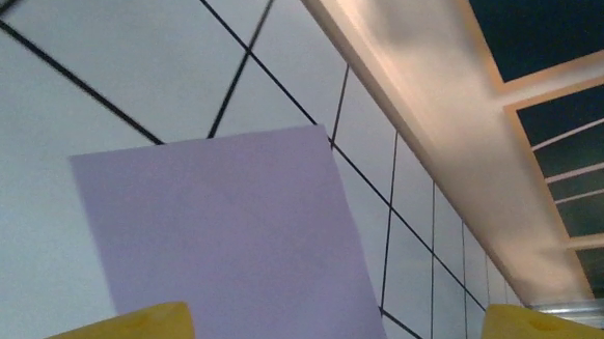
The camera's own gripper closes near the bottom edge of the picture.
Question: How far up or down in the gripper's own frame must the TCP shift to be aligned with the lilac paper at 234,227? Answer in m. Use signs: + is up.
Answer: -0.055

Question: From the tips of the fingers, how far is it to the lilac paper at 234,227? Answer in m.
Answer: 0.143

